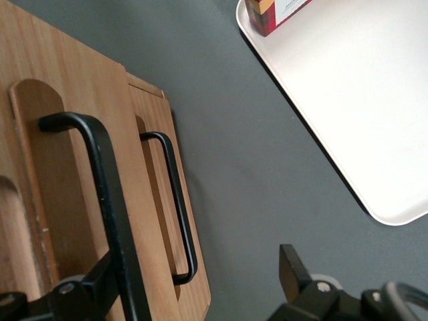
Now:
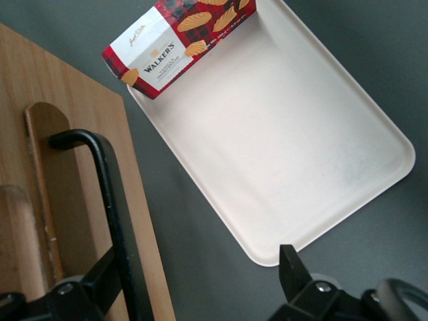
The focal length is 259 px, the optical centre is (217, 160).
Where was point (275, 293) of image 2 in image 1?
[394, 253]
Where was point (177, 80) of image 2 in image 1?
[296, 14]
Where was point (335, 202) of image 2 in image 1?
out of view
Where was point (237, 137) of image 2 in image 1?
[365, 83]
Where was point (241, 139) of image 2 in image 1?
[370, 85]
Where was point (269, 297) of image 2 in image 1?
[386, 256]
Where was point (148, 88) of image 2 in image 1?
[271, 20]
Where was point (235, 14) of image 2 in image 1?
out of view
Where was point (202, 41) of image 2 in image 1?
out of view
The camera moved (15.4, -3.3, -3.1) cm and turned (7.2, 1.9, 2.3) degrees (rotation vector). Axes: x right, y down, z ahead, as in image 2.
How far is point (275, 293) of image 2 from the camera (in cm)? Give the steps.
In image 1: (394, 253)
Lens distortion: small
Corrected for the turn = (394, 253) rotated by (-7.2, -1.9, -2.3) degrees = (395, 282)
Shift in x = 395 - 275 = 120 px
Pixels from centre = 395 - 217 = 178 px
Depth = (focal length * move right - pixels from centre * move ahead) / shift = (259 * 15.4 - 178 * (-3.1)) / 120 = (3988.6 - (-551.8)) / 120 = 4540.4 / 120 = 37.8 cm
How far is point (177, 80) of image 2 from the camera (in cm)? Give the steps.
In image 1: (296, 14)
Lens distortion: small
Corrected for the turn = (296, 14) rotated by (-7.2, -1.9, -2.3) degrees = (277, 53)
Shift in x = 277 - 177 = 100 px
Pixels from centre = 277 - 217 = 60 px
Depth = (focal length * move right - pixels from centre * move ahead) / shift = (259 * 15.4 - 60 * (-3.1)) / 100 = (3988.6 - (-186)) / 100 = 4174.6 / 100 = 41.7 cm
